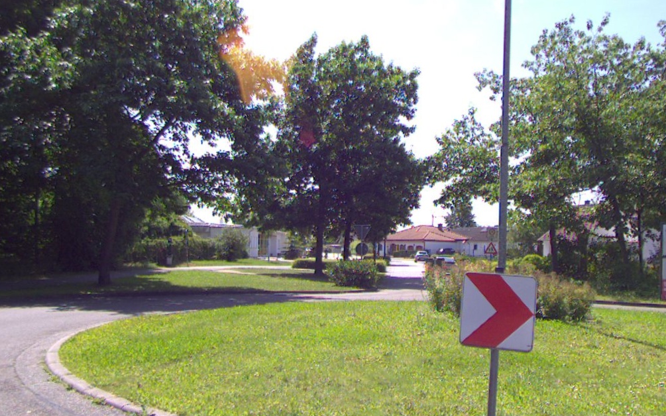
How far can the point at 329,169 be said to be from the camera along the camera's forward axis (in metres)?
33.5

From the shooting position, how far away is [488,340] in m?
4.59

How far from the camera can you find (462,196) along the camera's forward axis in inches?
1525

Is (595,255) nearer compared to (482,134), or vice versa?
(595,255)

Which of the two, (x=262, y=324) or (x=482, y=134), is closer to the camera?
(x=262, y=324)

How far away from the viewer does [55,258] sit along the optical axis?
30.1m

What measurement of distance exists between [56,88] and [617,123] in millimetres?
26377

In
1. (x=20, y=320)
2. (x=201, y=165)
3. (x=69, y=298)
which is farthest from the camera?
(x=201, y=165)

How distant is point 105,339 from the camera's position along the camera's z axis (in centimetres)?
862

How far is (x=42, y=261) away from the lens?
27964 millimetres

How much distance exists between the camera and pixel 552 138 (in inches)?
1437

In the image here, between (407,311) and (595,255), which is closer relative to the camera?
(407,311)

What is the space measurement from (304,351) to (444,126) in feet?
90.7

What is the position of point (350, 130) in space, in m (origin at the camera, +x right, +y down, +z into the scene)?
(0.91, -3.79, 33.89)

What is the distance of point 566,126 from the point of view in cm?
3106

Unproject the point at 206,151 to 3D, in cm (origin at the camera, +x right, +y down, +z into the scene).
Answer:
(-438, -188, 2267)

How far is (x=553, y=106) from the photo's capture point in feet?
86.4

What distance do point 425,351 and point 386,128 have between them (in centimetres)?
3277

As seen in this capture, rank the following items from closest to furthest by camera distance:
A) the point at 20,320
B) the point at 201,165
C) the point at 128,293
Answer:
the point at 20,320 < the point at 128,293 < the point at 201,165

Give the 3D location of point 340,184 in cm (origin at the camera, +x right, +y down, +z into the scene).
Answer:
(38, -114, 3365)

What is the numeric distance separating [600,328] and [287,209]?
26.9 m

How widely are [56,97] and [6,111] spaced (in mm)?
2343

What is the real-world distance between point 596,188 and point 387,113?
11275mm
